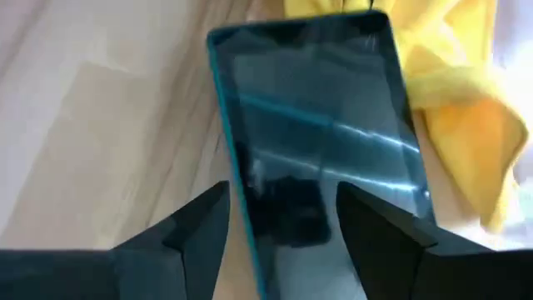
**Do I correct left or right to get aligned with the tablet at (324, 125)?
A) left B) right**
B) right

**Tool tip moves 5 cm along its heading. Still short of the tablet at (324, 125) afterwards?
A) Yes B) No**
B) No

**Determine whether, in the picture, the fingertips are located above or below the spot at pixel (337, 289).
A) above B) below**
A) above

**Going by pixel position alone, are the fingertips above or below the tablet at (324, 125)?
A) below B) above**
A) below

